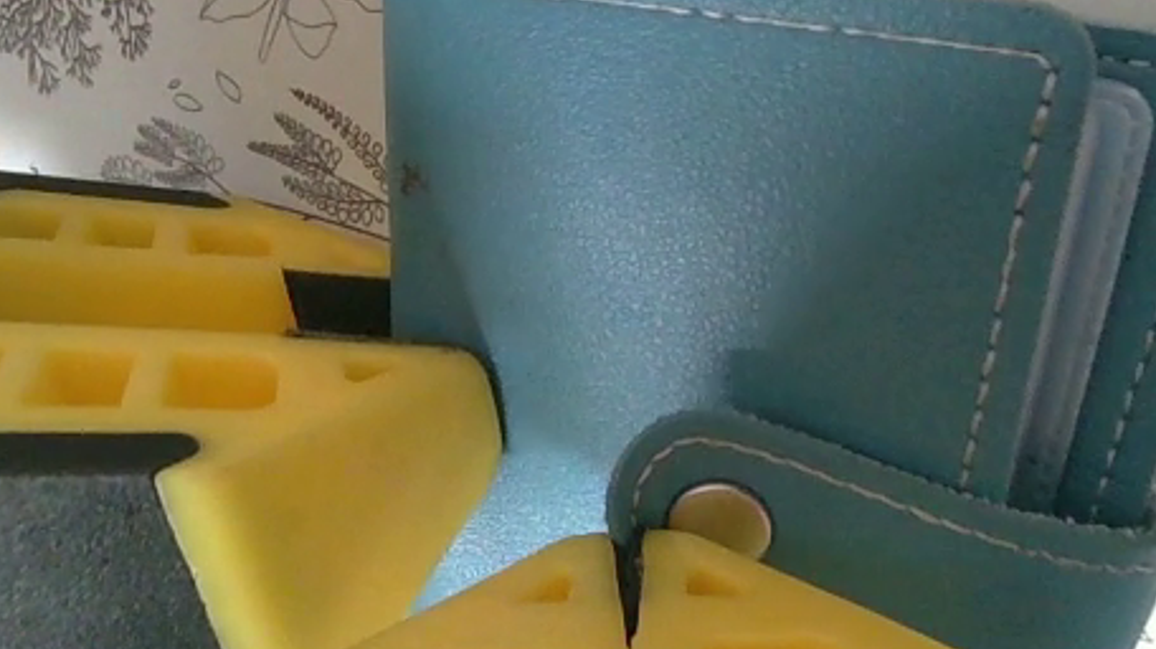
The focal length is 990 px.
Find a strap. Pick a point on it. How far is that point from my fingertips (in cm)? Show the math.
Where the fingertips would meet: pixel (628, 586), depth ≈ 9.3 cm
Strap: pixel (1045, 597), depth ≈ 8.3 cm
Forward = object depth - fingertip depth = 8.3 - 9.3 = -1.0 cm
Right of the fingertips ≈ 3.5 cm
Down from the fingertips ≈ -0.3 cm
Distance = √(forward² + right² + down²) = √((-1.0)² + 3.5² + (-0.3)²) = 3.7 cm
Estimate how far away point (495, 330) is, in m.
0.105
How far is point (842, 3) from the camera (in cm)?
7.9
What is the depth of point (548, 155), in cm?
9.6
